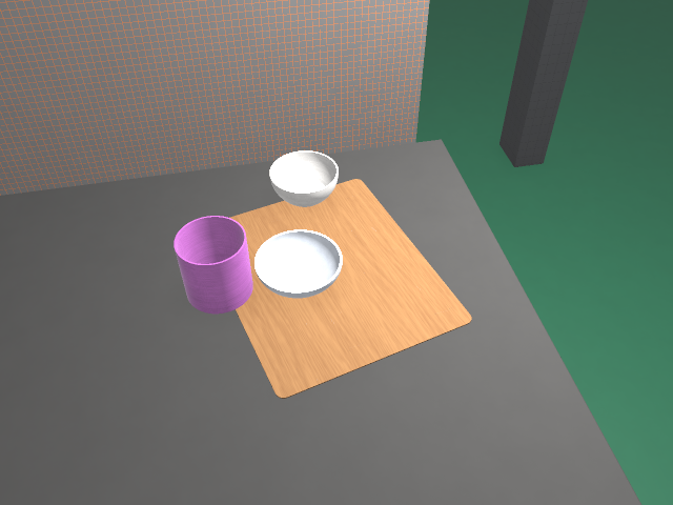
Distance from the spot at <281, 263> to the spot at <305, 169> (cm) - 23.7 cm
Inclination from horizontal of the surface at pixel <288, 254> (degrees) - 40 degrees
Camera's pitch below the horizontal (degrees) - 45 degrees
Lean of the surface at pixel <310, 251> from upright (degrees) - 48 degrees
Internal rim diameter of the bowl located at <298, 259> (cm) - 13.0 cm
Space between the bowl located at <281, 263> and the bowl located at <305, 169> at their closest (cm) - 8.2 cm
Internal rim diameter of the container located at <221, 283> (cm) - 10.1 cm
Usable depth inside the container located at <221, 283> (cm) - 10.5 cm
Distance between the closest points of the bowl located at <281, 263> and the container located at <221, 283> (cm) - 0.6 cm
